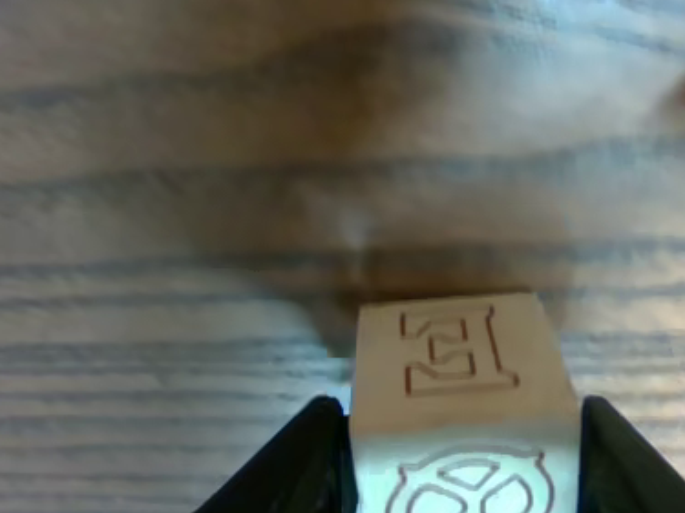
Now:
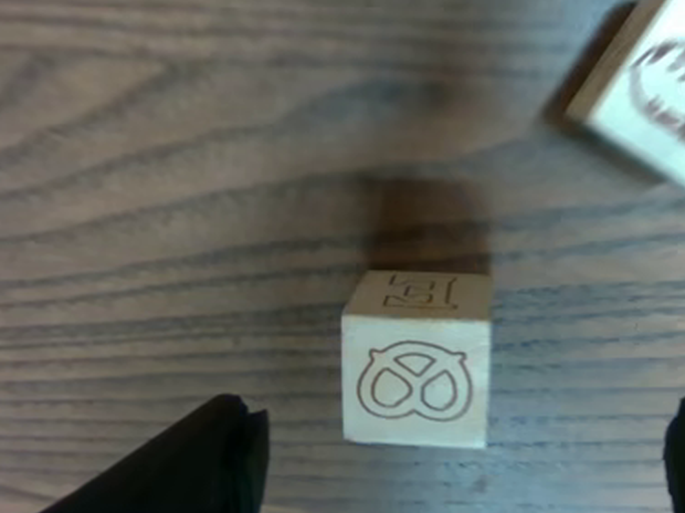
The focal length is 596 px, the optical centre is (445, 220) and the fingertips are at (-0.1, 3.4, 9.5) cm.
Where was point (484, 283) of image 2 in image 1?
[546, 330]
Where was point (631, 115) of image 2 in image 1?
out of view
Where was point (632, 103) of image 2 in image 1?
out of view
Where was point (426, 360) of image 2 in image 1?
[486, 468]
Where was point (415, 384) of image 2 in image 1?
[471, 499]
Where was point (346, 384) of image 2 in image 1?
[368, 510]
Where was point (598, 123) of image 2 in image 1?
out of view
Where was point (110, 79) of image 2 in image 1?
out of view
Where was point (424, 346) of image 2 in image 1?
[481, 451]
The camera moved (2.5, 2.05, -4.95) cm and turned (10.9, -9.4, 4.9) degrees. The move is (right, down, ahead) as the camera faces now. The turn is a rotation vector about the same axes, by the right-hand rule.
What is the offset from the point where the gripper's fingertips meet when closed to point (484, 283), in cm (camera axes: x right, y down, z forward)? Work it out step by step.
Match in image 1: (546, 330)
Lens distortion: small
Without the rotation = (546, 330) rotated by (-10.9, 9.4, -4.9) degrees = (675, 447)
Shift in x = 675 − 484 = 191 px
Pixels from centre = 675 − 445 = 230 px
Depth = (focal length × move right − pixels from centre × move ahead) ÷ shift = (596 × 2.5 − 230 × (-4.95)) ÷ 191 = (1490 − (-1138.5)) ÷ 191 = 2628.5 ÷ 191 = 13.8 cm
Right of the camera = (x − centre x) × depth ÷ focal length = (484 − 445) × 13.8 ÷ 596 = 0.9 cm
Down from the camera = (y − centre y) × depth ÷ focal length = (283 − 220) × 13.8 ÷ 596 = 1.5 cm
From the fingertips = (right, down, depth) − fingertips = (0.9, 1.5, 13.8) − (-0.1, 3.4, 9.5) = (1.0, -1.9, 4.3) cm
Between the fingers? no
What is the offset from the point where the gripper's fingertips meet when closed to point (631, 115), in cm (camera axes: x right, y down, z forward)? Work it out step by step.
Match in image 1: out of view, so can't triangulate
Depth ≈ 10.7 cm
Right of the camera = (x − centre x) × depth ÷ focal length = (631 − 445) × 10.7 ÷ 596 = 3.3 cm
Down from the camera = (y − centre y) × depth ÷ focal length = (115 − 220) × 10.7 ÷ 596 = -1.9 cm
From the fingertips = (right, down, depth) − fingertips = (3.3, -1.9, 10.7) − (-0.1, 3.4, 9.5) = (3.4, -5.3, 1.2) cm
Between the fingers? no
